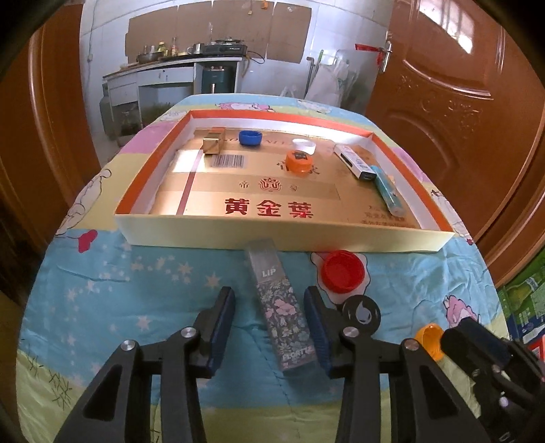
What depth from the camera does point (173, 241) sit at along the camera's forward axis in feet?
0.445

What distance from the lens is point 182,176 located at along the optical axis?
190 millimetres

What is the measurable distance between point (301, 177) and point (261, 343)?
0.542 feet

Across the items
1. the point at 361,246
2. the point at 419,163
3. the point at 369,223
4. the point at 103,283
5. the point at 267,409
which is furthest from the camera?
the point at 419,163

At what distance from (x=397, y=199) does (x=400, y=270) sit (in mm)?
92

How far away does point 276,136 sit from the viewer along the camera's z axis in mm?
276

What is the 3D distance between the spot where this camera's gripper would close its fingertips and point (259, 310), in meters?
0.014

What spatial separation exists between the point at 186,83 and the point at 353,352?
1901 millimetres

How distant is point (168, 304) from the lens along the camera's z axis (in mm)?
115

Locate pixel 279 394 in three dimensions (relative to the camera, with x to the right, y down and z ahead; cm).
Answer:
(0.5, 8.6, 9.1)

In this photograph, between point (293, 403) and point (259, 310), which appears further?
point (259, 310)

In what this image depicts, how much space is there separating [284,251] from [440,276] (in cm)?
15.9

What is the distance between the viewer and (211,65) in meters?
1.157

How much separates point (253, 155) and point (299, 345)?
0.657ft

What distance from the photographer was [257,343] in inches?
4.31

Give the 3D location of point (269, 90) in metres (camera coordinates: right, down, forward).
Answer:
(-0.008, -1.392, 1.607)

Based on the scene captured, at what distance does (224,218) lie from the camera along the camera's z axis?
122mm

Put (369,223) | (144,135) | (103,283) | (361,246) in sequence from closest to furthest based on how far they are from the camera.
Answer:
(103,283) → (361,246) → (369,223) → (144,135)

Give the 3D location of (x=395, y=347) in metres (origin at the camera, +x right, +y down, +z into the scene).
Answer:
(0.052, 0.046, 0.067)

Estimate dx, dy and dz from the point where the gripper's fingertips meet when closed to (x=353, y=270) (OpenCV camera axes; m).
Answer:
(0.059, -0.012, 0.009)

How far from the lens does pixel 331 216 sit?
7.20 inches

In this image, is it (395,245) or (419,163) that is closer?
(395,245)

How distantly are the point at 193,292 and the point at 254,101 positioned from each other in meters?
0.484

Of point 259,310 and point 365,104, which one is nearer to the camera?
point 259,310

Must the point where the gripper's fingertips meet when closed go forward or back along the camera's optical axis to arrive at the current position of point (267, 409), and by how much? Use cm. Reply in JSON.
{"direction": "back", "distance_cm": 4.5}

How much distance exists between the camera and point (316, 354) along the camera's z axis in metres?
0.088

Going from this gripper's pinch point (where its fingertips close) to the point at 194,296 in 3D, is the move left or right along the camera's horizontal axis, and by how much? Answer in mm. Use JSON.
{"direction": "left", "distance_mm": 47}
